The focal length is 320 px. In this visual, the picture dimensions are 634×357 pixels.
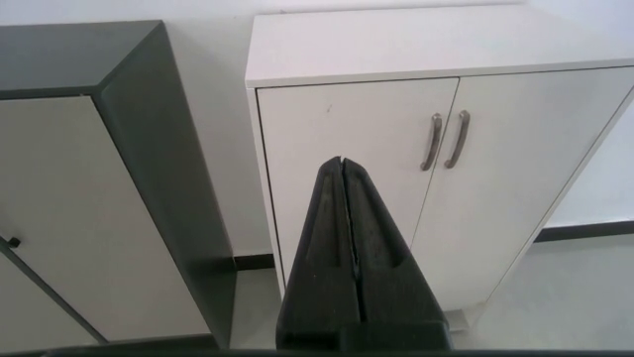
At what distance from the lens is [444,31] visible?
1.695 ft

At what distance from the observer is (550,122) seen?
0.498 metres

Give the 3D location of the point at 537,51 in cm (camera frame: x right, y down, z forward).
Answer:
(31.7, -18.7, 46.1)

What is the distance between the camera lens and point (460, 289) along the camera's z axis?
83.0 centimetres

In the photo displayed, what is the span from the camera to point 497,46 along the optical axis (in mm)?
473

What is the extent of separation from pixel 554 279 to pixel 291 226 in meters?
1.003

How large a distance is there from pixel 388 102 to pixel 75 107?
15.54 inches

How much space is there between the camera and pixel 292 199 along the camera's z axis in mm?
528

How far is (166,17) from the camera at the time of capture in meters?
0.596

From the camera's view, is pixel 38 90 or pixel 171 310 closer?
pixel 38 90

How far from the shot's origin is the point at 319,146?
46.5cm

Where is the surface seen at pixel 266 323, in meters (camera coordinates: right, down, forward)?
(-0.145, 0.422, 0.964)

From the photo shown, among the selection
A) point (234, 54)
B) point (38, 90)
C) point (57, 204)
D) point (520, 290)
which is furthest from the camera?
point (520, 290)

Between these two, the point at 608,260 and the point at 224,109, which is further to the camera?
the point at 608,260

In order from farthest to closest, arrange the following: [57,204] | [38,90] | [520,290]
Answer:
[520,290], [57,204], [38,90]

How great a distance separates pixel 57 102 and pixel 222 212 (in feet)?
1.860

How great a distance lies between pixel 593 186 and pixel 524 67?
2.836 feet

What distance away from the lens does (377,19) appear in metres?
0.558

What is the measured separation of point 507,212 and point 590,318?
683 mm

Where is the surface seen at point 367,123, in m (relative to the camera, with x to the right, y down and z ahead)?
(0.071, -0.081, 0.449)

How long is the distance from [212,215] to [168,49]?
407 mm

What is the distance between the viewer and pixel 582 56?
450mm

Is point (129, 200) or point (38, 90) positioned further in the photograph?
point (129, 200)
